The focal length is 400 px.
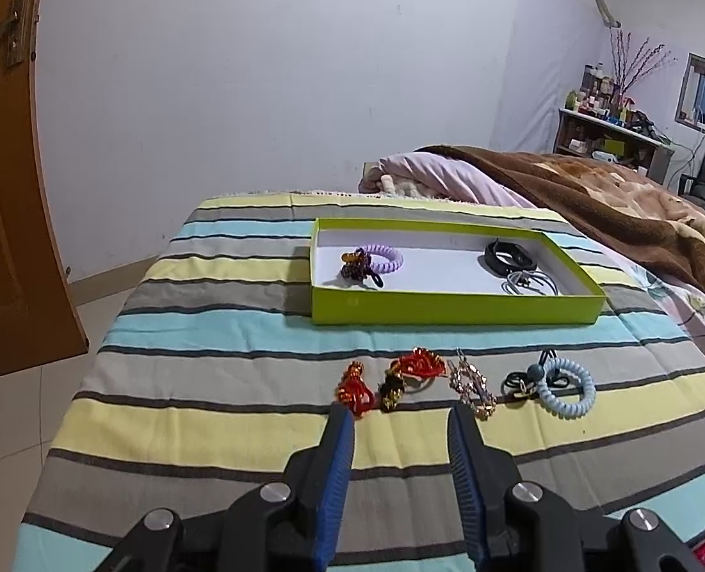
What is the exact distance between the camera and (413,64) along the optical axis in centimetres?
147.7

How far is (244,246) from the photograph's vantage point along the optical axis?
0.430m

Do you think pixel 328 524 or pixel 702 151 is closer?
pixel 328 524

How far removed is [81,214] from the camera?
3.571 feet

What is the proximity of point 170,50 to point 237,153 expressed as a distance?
1.512 feet

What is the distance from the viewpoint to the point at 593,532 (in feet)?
0.191

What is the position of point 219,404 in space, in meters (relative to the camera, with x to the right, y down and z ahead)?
(-0.088, 0.075, 0.237)

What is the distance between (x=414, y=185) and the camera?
851 mm

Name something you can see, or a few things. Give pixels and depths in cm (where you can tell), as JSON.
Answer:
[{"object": "light blue coil tie", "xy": [565, 391]}, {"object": "purple coil tie", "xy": [386, 254]}, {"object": "striped cloth", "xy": [251, 439], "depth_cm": 21.7}, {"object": "black tie", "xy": [517, 381]}, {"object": "black band", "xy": [504, 251]}, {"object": "shallow green box", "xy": [456, 309], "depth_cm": 31.5}]

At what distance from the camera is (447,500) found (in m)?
0.185

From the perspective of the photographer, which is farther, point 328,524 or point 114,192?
point 114,192

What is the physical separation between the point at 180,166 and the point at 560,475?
136.0 cm

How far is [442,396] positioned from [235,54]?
1297 millimetres

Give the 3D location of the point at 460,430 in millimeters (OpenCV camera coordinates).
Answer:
(29, 39, 99)

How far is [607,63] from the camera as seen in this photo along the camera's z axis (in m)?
2.044

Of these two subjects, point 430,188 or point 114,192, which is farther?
point 114,192

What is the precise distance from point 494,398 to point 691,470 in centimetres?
16.9

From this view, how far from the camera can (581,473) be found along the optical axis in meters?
0.195
